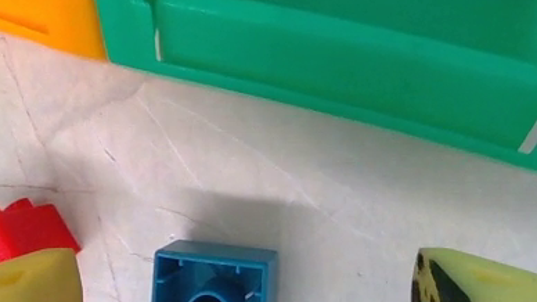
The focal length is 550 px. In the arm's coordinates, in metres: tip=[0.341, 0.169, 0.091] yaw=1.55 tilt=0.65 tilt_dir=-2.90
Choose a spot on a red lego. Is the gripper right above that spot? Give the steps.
Red lego: pixel (17, 230)
Where the gripper would land: (294, 228)
Error right in the picture ≈ -0.079 m
Error up in the picture ≈ 0.001 m
Picture right, in the arm's axes = (cos(yaw), sin(yaw)) = (cos(1.55), sin(1.55)) = (0.021, 1.000)
Picture up, in the arm's axes = (-sin(yaw), cos(yaw)) = (-1.000, 0.021)
Move = error right × picture right + error up × picture up = -0.079 × (0.021, 1.000) + 0.001 × (-1.000, 0.021) = (-0.003, -0.079) m
Goal = tip + move = (0.341, 0.169) + (-0.003, -0.079) = (0.338, 0.090) m
Length of the move = √((-0.003)² + (-0.079)²) = 0.079 m
Lined up (within 0.02 m)? 0.079 ≥ 0.02, so no
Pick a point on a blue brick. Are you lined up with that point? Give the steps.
Blue brick: pixel (213, 295)
Where the gripper would land: (294, 228)
Error right in the picture ≈ -0.020 m
Error up in the picture ≈ -0.015 m
Picture right, in the arm's axes = (cos(yaw), sin(yaw)) = (cos(1.55), sin(1.55)) = (0.021, 1.000)
Picture up, in the arm's axes = (-sin(yaw), cos(yaw)) = (-1.000, 0.021)
Move = error right × picture right + error up × picture up = -0.020 × (0.021, 1.000) + (-0.015) × (-1.000, 0.021) = (0.015, -0.020) m
Goal = tip + move = (0.341, 0.169) + (0.015, -0.020) = (0.356, 0.149) m
Length of the move = √(0.015² + (-0.020)²) = 0.025 m
Lined up (within 0.02 m)? 0.025 ≥ 0.02, so no
